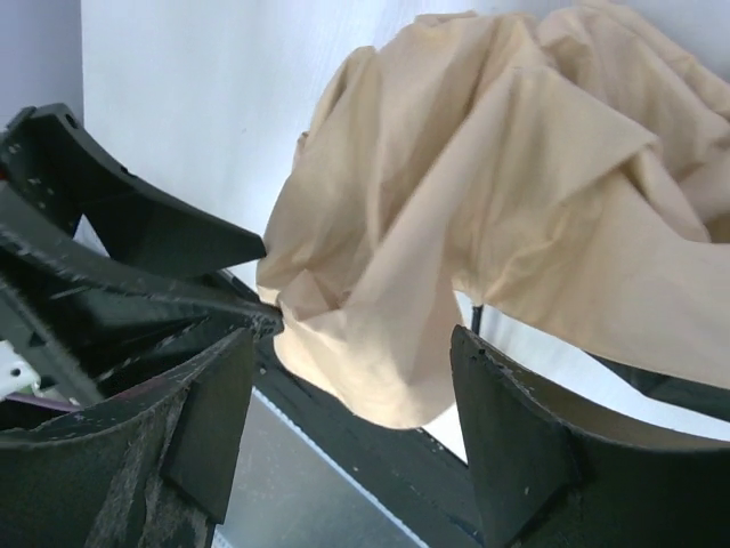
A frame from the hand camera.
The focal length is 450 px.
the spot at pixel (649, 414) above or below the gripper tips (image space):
Below.
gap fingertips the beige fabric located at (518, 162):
95 mm.
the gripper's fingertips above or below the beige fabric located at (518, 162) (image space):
Below.
